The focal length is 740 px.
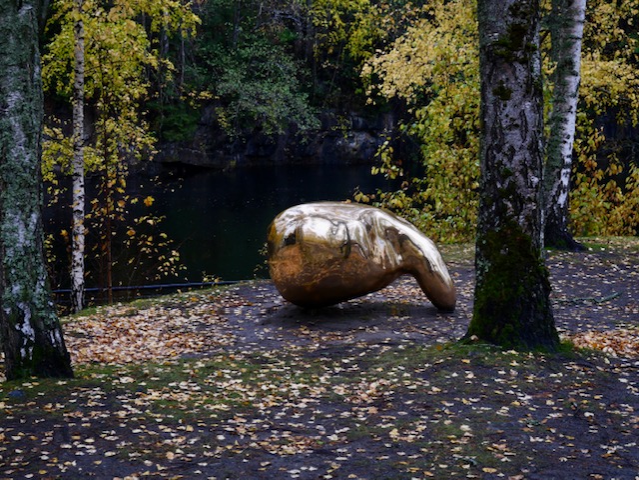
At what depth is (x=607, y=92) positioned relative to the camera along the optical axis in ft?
62.5

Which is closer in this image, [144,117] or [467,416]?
[467,416]

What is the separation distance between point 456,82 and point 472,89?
29.2 inches

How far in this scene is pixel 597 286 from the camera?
13.4 meters

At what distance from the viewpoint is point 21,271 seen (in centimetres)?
725

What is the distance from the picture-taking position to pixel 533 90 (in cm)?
820

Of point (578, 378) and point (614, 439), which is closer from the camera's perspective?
point (614, 439)

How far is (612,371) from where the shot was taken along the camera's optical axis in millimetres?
8102

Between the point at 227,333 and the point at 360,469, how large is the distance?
214 inches

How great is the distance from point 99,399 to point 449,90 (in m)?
13.5

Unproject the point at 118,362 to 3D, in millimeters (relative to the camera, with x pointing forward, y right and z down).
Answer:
(9266, -2506, 1523)

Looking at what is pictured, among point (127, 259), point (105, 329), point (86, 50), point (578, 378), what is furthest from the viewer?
point (127, 259)

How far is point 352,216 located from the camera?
35.4 ft

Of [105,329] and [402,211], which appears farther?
[402,211]

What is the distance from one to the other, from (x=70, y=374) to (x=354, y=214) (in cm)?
473

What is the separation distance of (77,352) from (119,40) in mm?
8918

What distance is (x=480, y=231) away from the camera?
27.8 ft

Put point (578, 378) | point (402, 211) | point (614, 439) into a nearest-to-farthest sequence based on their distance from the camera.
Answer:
1. point (614, 439)
2. point (578, 378)
3. point (402, 211)

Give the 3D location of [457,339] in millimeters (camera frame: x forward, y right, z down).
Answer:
(9602, 1785, 1282)

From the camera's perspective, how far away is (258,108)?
38.3 metres

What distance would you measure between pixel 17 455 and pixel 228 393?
7.79ft

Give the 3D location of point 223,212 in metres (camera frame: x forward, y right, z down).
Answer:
(33.97, -4.40, -1.25)

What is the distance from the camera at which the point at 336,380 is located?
8109 mm
